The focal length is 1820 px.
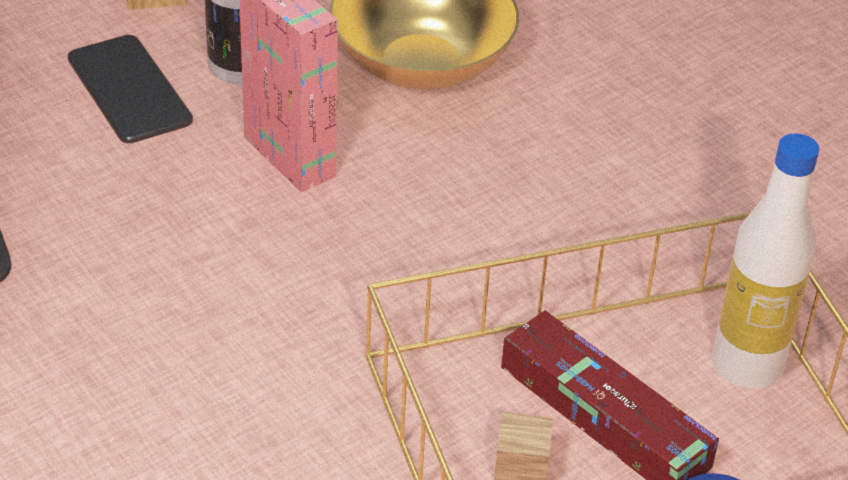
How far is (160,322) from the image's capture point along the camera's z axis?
1.507 meters

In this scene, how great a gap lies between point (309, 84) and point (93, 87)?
268mm

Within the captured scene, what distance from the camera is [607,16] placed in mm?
1848

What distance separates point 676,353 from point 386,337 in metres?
0.259

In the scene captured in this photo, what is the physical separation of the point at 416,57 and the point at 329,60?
23.8 centimetres

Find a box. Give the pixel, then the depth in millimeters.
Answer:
(607, 401), 1414 millimeters

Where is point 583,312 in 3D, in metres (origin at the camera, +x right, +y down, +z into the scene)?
(0.134, 0.061, 1.529)

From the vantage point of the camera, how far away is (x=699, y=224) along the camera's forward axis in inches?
59.00

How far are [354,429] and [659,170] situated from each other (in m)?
0.422

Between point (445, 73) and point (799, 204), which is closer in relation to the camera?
point (799, 204)

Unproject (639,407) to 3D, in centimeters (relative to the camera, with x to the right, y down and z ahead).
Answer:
(16.7, 13.0, 141.1)

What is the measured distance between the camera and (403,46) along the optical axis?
1.790 metres

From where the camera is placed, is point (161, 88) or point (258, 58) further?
point (161, 88)

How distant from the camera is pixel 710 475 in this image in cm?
138.7

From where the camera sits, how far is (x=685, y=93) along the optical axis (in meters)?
1.761

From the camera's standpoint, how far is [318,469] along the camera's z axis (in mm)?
1399

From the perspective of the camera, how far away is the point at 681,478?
1.380 m

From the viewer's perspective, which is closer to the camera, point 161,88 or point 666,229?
point 666,229

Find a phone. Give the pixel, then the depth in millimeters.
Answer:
[129, 89], 1716 millimeters
